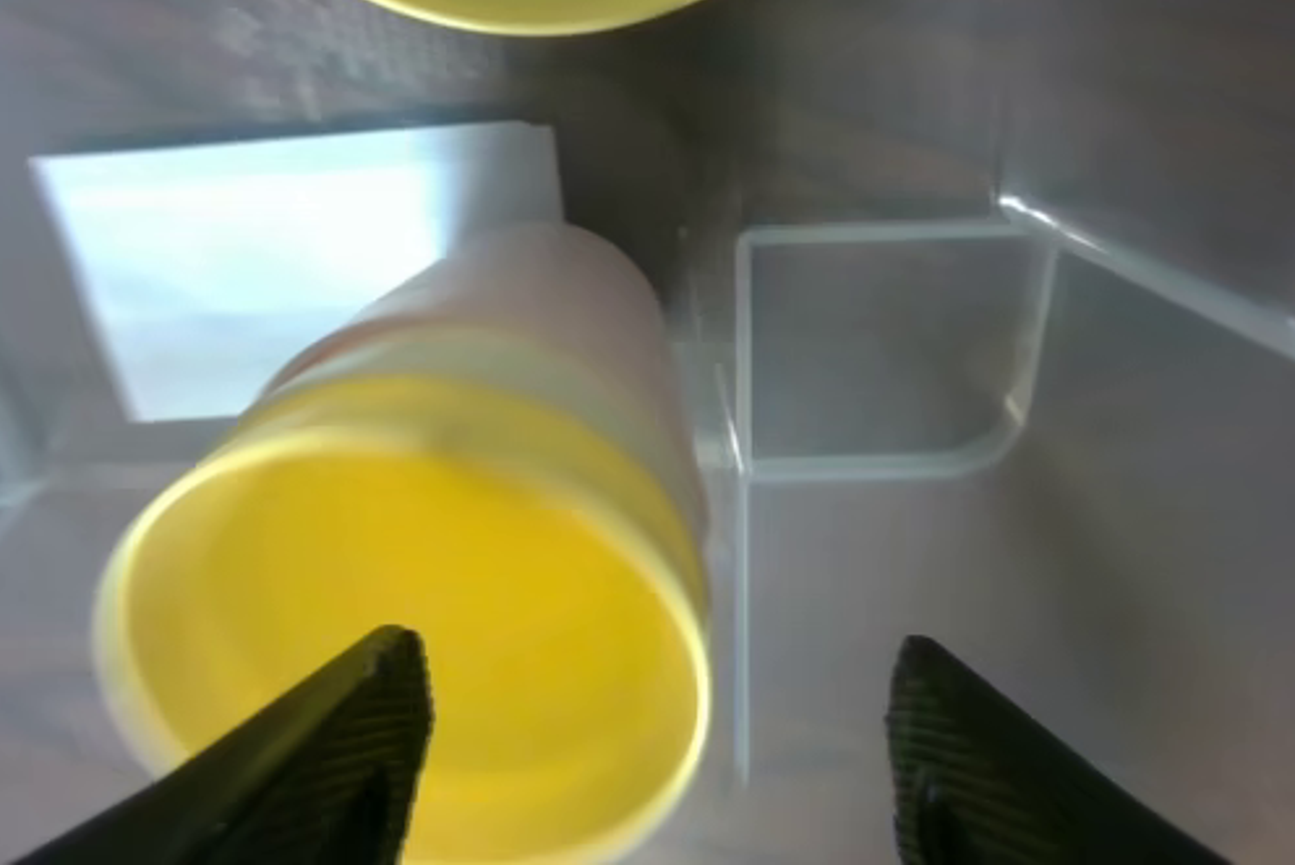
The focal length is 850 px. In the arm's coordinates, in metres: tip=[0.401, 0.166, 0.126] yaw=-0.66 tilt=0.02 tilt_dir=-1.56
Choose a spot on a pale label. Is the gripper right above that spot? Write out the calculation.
Pale label: pixel (267, 254)
Going straight down, the gripper lands at: (645, 310)
Error right in the image ~ -0.095 m
Error up in the image ~ 0.013 m
Image right, in the arm's axes = (cos(yaw), sin(yaw)) = (cos(-0.66), sin(-0.66)) = (0.790, -0.613)
Image up, in the arm's axes = (-sin(yaw), cos(yaw)) = (0.613, 0.790)
Move = error right * image right + error up * image up = -0.095 * (0.790, -0.613) + 0.013 * (0.613, 0.790) = (-0.067, 0.069) m
Target = tip + move = (0.401, 0.166) + (-0.067, 0.069) = (0.334, 0.235) m
Distance to move = sqrt((-0.067)**2 + 0.069**2) = 0.096 m
Lined up (within 0.02 m)? 0.096 >= 0.02, so no
